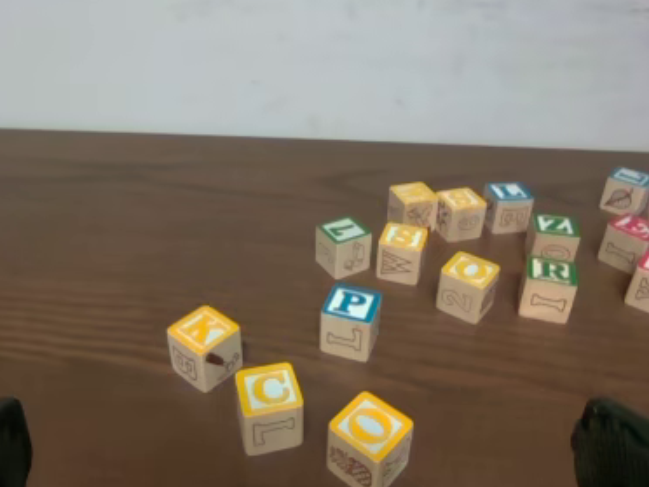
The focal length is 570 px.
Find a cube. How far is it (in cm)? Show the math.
Pixel: (368, 428)
Edge pixels: (342, 480), (393, 408)
Size in the image = sqrt((393 - 342)^2 + (480 - 408)^2) = 88 px
Physical size: about 4.2 cm
Depth = focal length * physical size / size in the image = 570 * 4.2 / 88 = 27.2 cm
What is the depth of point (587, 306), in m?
0.377
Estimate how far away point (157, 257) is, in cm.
42.8
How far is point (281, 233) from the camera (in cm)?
45.6
